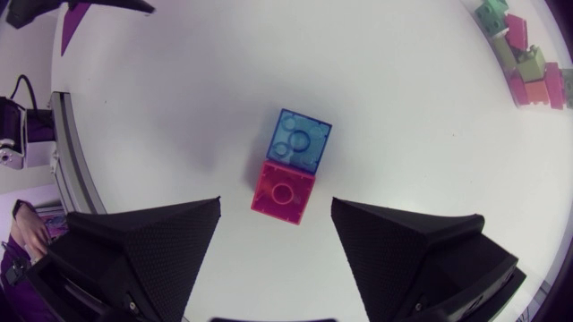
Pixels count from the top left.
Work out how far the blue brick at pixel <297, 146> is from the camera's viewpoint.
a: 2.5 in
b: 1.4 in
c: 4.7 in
c
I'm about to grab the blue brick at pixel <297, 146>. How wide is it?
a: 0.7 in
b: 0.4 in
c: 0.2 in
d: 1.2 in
d
